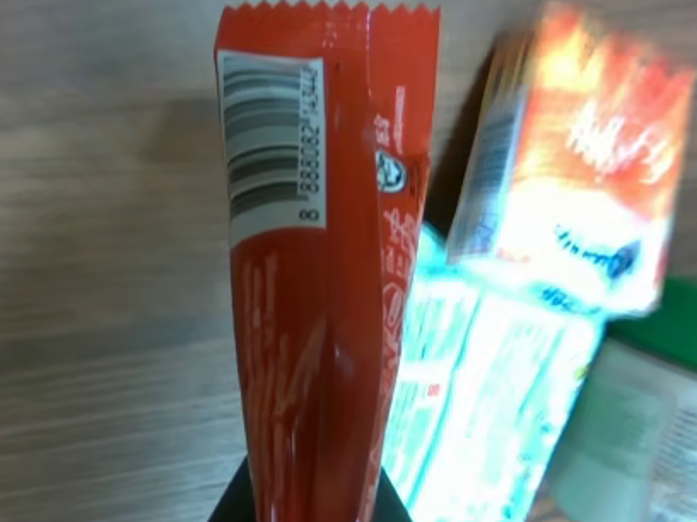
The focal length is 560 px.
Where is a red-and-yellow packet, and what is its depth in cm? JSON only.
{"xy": [566, 203], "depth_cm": 15.8}
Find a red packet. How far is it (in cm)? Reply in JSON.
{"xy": [323, 67], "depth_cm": 7.5}
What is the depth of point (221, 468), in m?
0.197
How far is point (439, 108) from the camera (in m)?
0.176
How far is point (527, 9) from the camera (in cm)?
17.3
